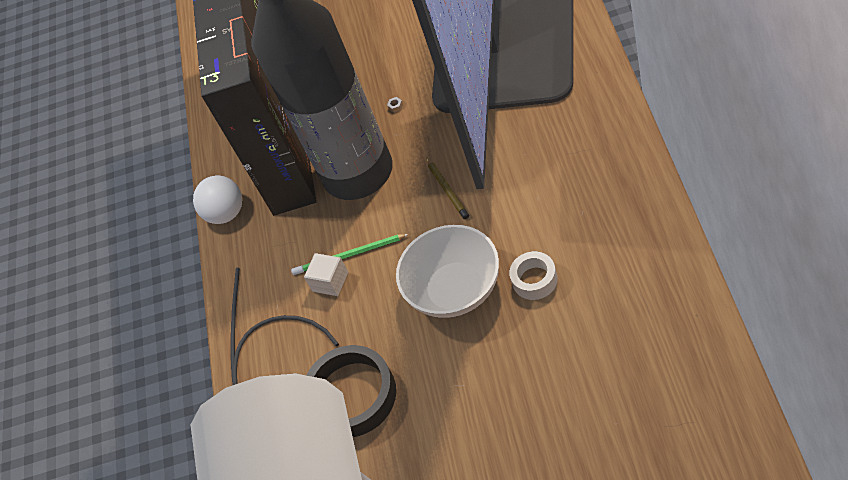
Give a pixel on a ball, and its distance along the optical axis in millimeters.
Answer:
(217, 199), 1315 millimeters

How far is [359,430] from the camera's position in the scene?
114.6 centimetres

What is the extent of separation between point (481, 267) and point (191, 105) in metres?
0.492

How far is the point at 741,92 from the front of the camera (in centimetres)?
148.2

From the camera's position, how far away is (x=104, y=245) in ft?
8.087

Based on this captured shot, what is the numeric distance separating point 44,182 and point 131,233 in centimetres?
30.7

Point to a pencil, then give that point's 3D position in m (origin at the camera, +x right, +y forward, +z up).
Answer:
(356, 251), at (-0.075, 1.279, -0.013)

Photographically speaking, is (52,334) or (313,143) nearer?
(313,143)

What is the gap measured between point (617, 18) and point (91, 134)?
4.044 ft

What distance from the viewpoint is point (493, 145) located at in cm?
132.6

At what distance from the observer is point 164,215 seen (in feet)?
8.110

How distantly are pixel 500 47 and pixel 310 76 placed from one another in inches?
12.62

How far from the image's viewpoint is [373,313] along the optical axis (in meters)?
1.234

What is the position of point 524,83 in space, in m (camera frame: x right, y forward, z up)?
(0.119, 1.354, 0.185)

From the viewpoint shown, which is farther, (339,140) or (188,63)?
(188,63)

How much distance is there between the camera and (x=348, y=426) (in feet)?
2.125

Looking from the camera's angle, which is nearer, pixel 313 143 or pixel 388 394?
pixel 388 394

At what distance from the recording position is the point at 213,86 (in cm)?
117.7

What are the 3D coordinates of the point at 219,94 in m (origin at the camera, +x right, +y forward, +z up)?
(-0.210, 1.177, 0.150)
